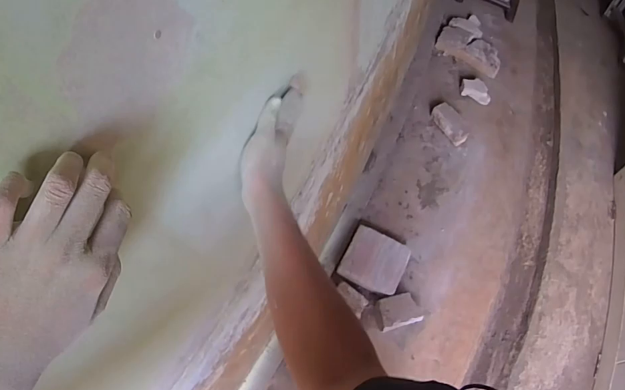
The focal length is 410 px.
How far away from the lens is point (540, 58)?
2.232 metres

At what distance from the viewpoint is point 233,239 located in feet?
1.945

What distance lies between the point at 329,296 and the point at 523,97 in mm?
2123

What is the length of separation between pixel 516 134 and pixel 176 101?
2.032 meters

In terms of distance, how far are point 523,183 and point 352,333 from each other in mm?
1735

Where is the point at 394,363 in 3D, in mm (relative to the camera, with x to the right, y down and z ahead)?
(324, 603, 1401)

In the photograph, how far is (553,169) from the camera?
188.0cm

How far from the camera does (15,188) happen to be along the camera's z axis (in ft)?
0.570

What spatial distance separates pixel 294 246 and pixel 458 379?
125.7cm

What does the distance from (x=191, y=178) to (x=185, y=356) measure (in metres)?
0.374

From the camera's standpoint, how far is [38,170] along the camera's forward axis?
21.0cm

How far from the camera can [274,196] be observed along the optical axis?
0.478 metres

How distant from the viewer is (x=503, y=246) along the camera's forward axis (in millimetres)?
1635

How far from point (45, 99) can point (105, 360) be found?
30.6 cm

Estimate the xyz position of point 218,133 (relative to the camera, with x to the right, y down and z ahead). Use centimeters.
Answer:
(-9.7, -6.5, 41.9)

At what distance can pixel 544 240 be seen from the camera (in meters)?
1.672

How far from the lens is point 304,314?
434mm

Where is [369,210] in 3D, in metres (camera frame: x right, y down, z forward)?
(0.235, 0.065, 1.687)
